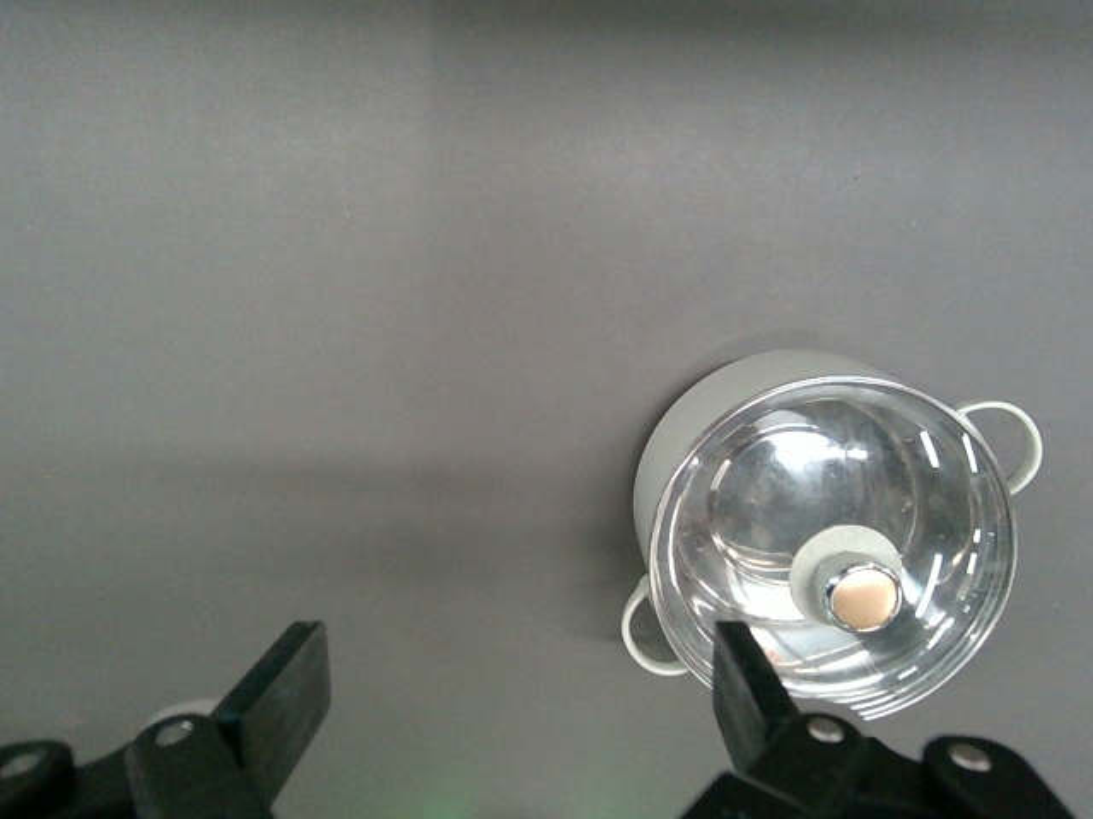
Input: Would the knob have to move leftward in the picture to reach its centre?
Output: Yes
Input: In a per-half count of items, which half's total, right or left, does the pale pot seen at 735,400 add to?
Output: Right
